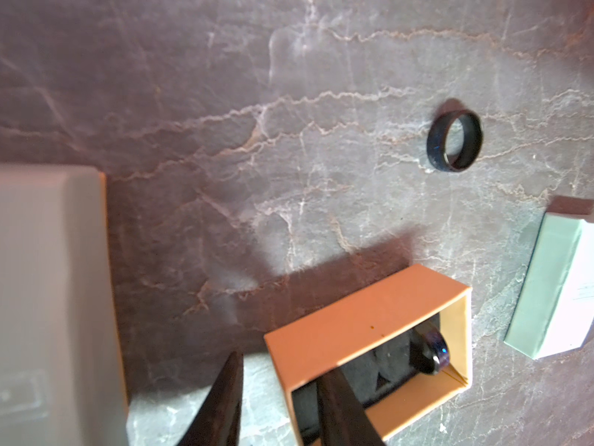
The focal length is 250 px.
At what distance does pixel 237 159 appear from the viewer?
79mm

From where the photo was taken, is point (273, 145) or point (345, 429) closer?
point (345, 429)

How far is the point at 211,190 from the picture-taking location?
0.255ft

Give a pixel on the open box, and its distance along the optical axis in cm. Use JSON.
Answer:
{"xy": [369, 309], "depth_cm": 9.8}

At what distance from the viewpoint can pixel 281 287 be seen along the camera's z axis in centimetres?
9.6

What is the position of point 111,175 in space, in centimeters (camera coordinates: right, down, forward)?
(-5.2, -1.2, 6.6)

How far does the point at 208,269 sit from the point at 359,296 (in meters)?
0.062

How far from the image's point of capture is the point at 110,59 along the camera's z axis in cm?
6.0

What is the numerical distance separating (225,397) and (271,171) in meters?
0.066

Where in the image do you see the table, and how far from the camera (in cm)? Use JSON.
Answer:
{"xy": [196, 116], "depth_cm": 7.1}

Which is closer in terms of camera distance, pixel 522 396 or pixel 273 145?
pixel 273 145

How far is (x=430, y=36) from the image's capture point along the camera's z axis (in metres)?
0.097

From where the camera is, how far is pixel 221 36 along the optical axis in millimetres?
69

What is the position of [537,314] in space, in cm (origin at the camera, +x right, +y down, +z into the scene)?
(14.1, 5.0, 15.8)

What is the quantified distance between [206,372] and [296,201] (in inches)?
2.69

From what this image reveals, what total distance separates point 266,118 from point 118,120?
0.041 m

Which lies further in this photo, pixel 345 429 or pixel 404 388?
pixel 404 388

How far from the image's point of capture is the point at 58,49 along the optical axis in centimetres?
5.6

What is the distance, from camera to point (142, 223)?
72 millimetres
